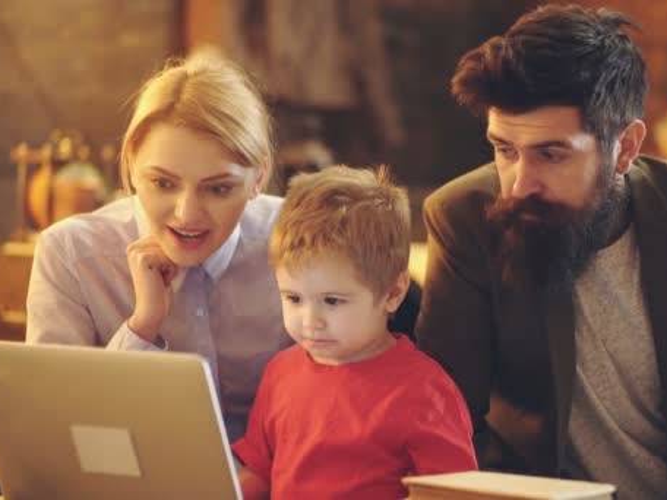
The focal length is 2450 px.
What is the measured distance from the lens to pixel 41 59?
830 cm

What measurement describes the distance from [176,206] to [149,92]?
290mm

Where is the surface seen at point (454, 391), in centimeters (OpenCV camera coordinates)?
(18, 21, 360)

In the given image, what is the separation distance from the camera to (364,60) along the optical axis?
11.4 metres

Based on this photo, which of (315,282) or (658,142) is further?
(658,142)

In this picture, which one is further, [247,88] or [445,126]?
[445,126]

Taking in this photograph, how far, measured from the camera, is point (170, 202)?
13.0 ft

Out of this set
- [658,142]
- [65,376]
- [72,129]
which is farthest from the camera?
[658,142]

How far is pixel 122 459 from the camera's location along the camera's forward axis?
324 centimetres

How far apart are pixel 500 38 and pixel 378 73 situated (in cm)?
765

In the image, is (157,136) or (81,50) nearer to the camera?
(157,136)

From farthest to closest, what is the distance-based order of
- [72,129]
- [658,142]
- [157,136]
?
[658,142] > [72,129] > [157,136]

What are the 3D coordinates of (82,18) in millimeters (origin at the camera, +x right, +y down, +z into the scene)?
(-884, -817, 8640)

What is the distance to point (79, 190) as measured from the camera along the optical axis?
24.3 ft

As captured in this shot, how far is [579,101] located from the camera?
3884 mm

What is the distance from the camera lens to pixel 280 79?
33.9 feet

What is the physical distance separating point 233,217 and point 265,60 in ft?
20.3

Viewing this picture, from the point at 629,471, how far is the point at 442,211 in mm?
544

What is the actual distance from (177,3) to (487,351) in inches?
216

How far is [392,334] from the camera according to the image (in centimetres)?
388

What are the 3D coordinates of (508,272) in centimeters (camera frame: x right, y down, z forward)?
(29, 4, 403)

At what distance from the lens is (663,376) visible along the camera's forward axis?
4077 millimetres

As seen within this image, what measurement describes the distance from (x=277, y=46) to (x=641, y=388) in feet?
20.5
